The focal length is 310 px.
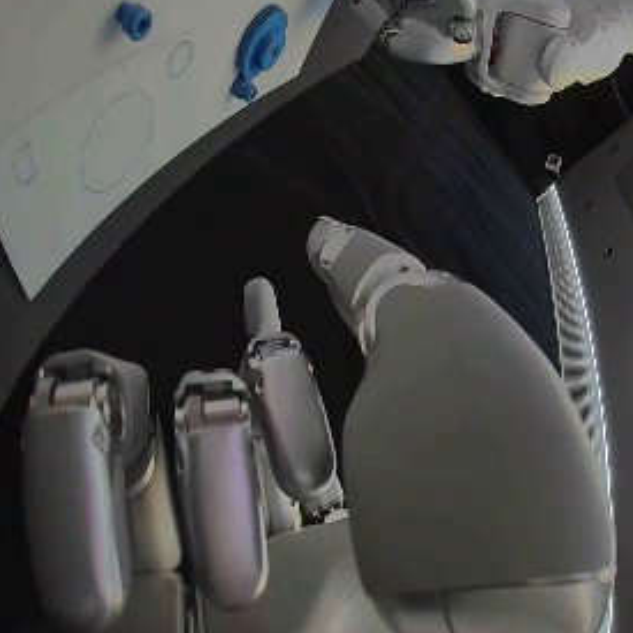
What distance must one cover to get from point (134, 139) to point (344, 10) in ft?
1.17

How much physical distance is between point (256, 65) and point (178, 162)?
0.11 metres

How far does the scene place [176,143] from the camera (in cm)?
24.7

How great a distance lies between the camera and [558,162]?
2.11m

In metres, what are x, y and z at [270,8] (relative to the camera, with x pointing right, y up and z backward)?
(-0.046, 0.216, -0.224)

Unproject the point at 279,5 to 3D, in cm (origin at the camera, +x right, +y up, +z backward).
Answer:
(-4.0, 23.1, -23.7)

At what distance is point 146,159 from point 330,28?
333mm

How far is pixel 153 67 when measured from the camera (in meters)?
0.16

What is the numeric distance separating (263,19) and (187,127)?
0.325ft

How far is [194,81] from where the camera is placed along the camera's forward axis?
0.699 ft

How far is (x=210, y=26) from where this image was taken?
18.3 cm

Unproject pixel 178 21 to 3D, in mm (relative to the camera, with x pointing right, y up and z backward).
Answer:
(-83, 137, -143)

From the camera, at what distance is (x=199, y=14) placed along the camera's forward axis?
16.3cm

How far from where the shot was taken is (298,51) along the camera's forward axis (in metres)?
0.34

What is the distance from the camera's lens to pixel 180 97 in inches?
8.28

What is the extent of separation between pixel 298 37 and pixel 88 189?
274mm

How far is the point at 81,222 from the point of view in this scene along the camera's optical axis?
18.5 cm
